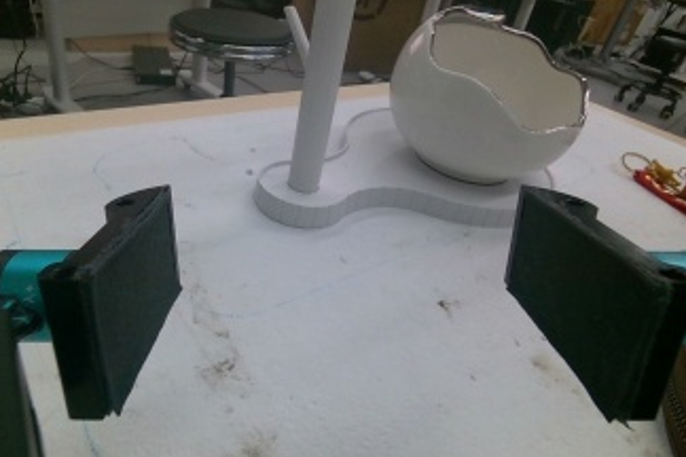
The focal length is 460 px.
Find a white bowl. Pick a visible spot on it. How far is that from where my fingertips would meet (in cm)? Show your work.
Where the fingertips would meet: pixel (344, 235), depth ≈ 11.2 cm
White bowl: pixel (488, 104), depth ≈ 27.2 cm
Forward = object depth − fingertip depth = 27.2 − 11.2 = 16.0 cm
Right of the fingertips ≈ 10.1 cm
Down from the fingertips ≈ -6.8 cm
Total distance = √(forward² + right² + down²) = √(16.0² + 10.1² + (-6.8)²) = 20.1 cm
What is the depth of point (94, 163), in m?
0.298
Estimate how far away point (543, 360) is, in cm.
21.6
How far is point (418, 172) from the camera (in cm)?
33.3
